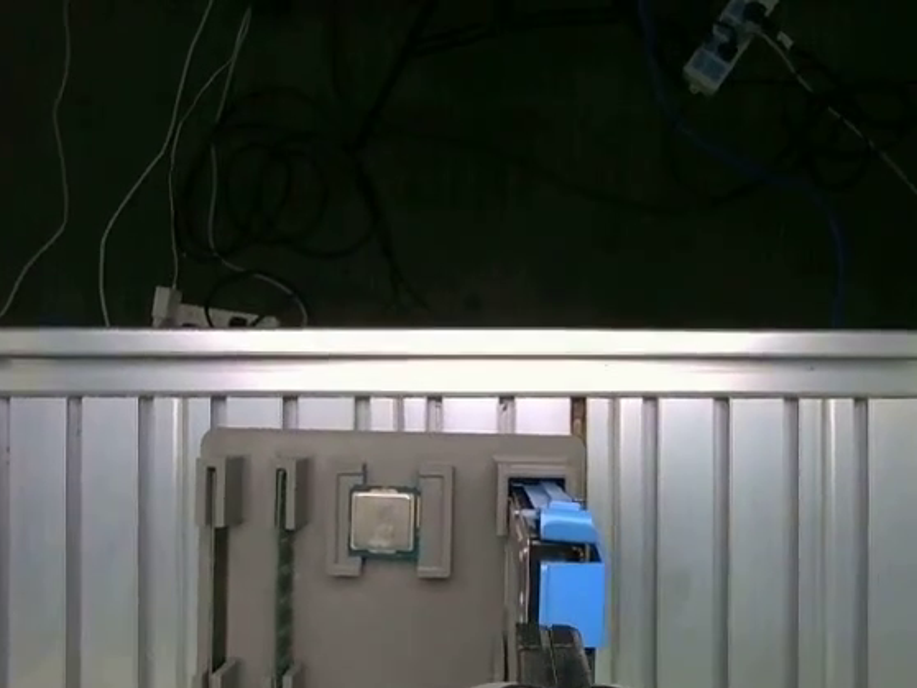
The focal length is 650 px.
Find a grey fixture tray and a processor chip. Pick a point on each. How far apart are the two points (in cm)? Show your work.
Grey fixture tray: at (382, 634), depth ~ 35.0 cm
Processor chip: at (385, 521), depth ~ 33.8 cm
Gap across the image ~ 6.4 cm
Depth gap = 35.0 - 33.8 = 1.2 cm
Total distance = sqrt(gap across the image**2 + depth gap**2) = sqrt(6.4**2 + 1.2**2) = 6.5 cm
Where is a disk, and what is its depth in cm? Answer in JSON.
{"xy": [561, 565], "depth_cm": 20.1}
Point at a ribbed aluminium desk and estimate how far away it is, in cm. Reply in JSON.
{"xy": [809, 542], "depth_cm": 36.3}
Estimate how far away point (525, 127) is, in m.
1.194
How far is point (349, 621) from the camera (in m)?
0.350
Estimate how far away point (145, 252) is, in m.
1.192
